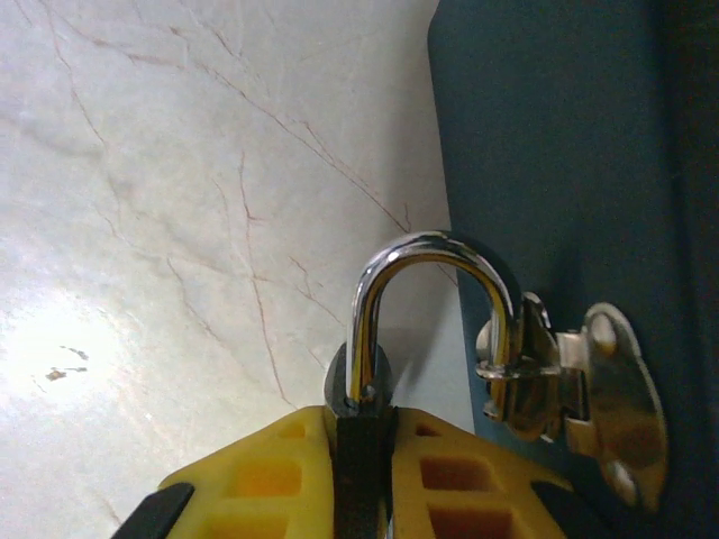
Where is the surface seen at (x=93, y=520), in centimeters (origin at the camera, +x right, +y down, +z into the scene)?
(-6.3, 6.0, 10.5)

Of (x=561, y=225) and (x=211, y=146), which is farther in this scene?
(x=211, y=146)

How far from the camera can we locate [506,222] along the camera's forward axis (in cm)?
8.5

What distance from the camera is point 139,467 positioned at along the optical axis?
0.106m

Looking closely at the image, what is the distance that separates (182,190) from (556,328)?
0.088 m

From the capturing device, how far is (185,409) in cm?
10.7

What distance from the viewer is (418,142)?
111mm

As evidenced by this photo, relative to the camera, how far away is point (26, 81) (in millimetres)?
106

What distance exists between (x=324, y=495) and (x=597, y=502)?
1.48 inches

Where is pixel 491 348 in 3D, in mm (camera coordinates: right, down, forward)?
(24, 13, 76)

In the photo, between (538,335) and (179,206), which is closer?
(538,335)

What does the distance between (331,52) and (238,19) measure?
24 millimetres

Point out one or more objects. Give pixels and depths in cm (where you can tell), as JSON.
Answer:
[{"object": "silver shackle", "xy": [434, 254], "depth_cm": 7.2}, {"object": "padlock", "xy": [360, 386], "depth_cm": 8.0}, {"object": "silver hasp", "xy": [562, 382], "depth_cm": 6.4}, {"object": "blue starry-night box", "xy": [562, 147]}]

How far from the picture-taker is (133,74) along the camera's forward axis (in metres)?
0.107

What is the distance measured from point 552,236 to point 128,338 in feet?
0.315

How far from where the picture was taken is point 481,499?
0.195ft

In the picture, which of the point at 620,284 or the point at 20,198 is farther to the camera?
the point at 20,198

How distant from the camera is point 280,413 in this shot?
4.26 inches
